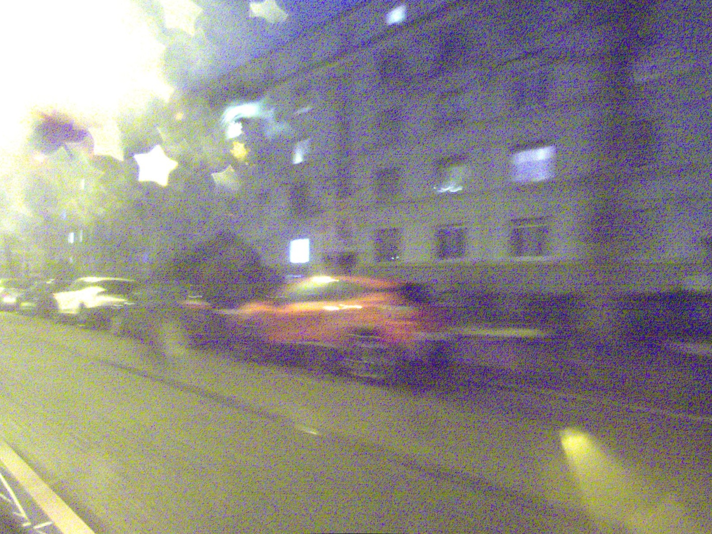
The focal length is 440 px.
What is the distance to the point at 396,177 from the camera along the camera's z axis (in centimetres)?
2237

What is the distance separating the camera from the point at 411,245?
21.4 meters

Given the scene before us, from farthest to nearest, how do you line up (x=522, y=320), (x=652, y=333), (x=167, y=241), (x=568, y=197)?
(x=167, y=241) > (x=568, y=197) > (x=522, y=320) > (x=652, y=333)

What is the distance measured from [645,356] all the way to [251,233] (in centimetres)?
2552

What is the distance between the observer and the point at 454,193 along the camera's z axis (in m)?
20.1

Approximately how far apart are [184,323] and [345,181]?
17.1 metres

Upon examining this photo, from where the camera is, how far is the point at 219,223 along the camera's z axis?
107 feet

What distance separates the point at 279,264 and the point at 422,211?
10.8m

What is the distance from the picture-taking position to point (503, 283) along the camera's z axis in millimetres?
18343

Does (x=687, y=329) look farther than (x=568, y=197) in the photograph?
No

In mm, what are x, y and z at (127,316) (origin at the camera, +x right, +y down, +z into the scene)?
(-5662, 1189, 11035)

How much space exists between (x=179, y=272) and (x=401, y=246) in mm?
15198

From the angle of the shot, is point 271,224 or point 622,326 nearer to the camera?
point 622,326

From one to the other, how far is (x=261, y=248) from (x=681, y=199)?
2286cm

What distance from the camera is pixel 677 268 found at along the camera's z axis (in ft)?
47.5

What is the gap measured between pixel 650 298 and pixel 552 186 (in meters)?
9.08

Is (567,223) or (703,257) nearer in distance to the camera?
(703,257)

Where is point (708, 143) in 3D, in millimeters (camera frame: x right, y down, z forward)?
(11317, -3856, 14185)

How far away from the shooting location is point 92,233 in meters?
50.0

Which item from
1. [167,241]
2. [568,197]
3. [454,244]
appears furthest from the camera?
[167,241]

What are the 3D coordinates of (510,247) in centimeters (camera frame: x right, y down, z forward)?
(639, -80, 1835)

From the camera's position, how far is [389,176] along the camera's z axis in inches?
892

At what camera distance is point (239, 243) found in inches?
916
